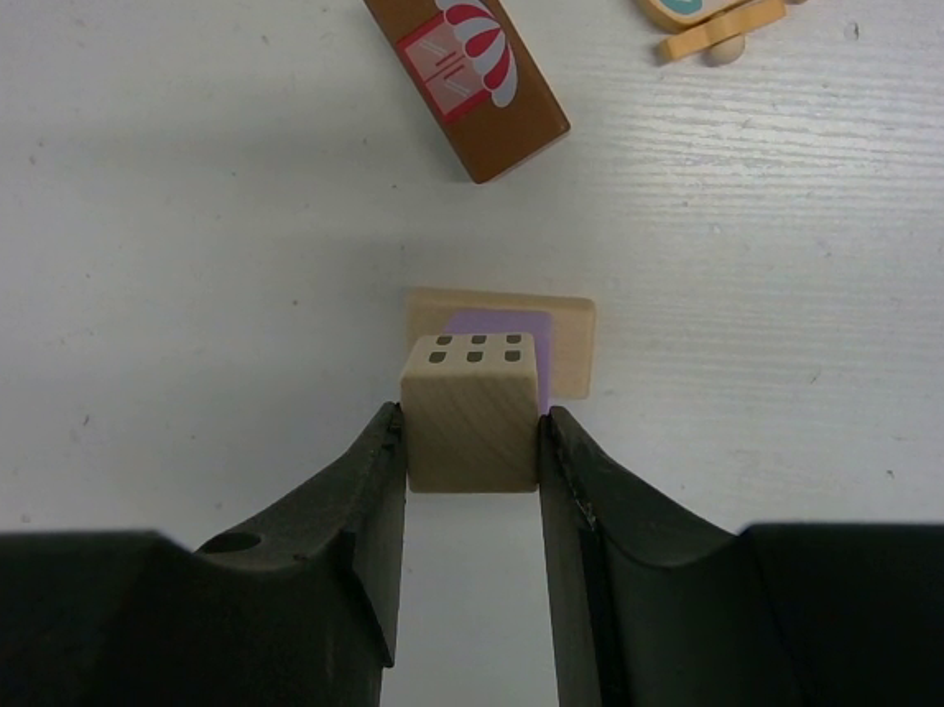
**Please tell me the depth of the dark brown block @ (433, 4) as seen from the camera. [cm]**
16.3

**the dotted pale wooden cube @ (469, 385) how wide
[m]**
0.029

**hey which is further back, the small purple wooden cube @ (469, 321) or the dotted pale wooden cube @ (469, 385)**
small purple wooden cube

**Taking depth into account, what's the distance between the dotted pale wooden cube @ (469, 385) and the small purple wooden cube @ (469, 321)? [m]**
0.052

